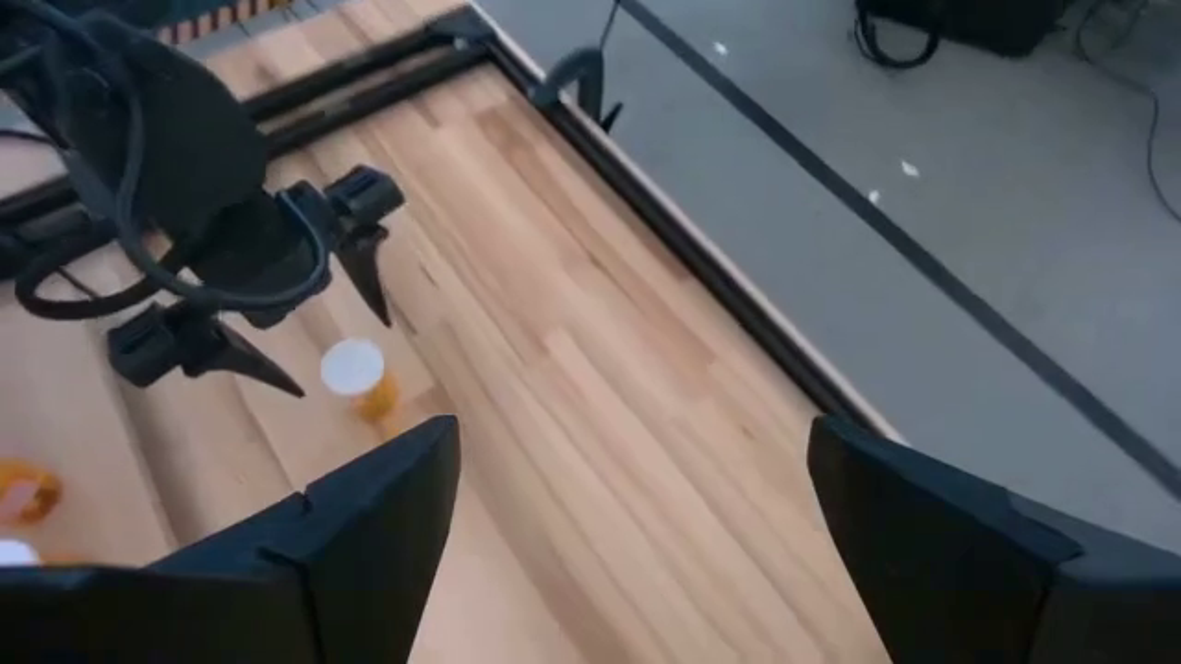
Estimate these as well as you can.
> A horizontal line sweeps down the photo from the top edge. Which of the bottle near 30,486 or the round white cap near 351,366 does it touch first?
the round white cap
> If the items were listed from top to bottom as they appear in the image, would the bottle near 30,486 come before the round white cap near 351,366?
no
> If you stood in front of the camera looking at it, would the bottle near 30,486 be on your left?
no
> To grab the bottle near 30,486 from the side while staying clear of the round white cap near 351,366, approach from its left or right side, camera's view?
left
